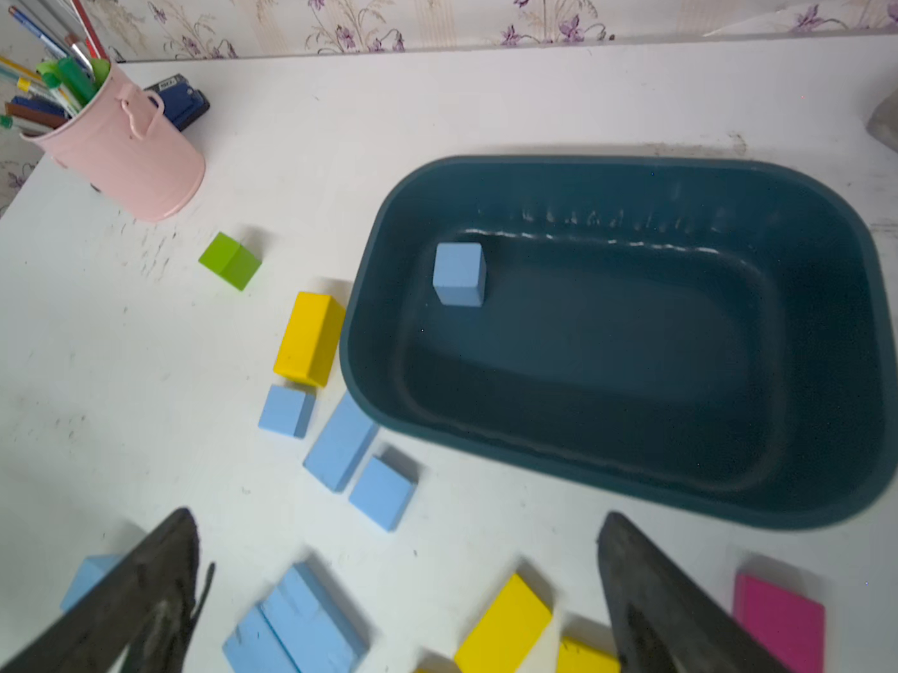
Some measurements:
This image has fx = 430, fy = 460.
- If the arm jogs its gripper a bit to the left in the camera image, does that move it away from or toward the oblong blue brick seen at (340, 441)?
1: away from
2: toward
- 2
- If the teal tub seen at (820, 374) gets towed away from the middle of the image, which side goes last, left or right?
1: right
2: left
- 2
